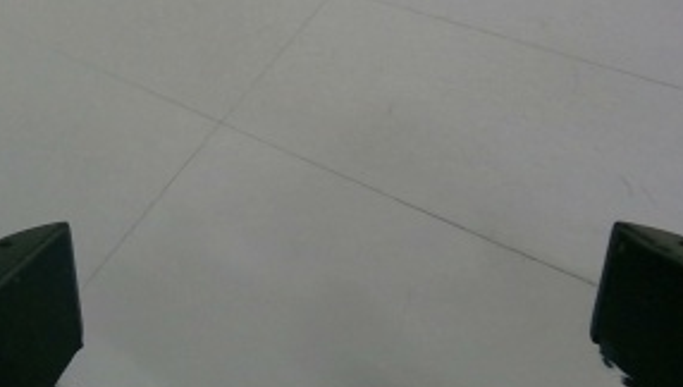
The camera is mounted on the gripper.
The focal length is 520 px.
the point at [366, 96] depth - 0.210 m.
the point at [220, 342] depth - 0.157 m.
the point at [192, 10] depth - 0.243 m.
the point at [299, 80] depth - 0.216 m.
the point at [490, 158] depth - 0.193 m.
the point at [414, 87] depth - 0.213 m.
